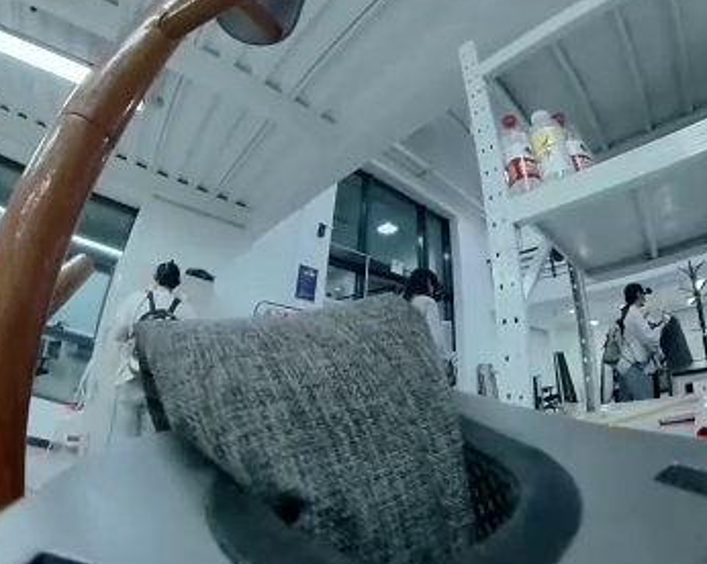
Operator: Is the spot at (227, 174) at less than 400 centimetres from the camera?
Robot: Yep
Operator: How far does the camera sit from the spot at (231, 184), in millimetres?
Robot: It's roughly 3148 millimetres from the lens.
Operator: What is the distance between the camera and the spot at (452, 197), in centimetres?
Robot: 589.1 centimetres.
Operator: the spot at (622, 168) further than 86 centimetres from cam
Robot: Nope
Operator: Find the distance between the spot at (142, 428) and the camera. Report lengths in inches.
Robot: Somewhere near 69.8 inches.
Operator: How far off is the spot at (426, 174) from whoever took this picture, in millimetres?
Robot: I'd estimate 5263 millimetres.
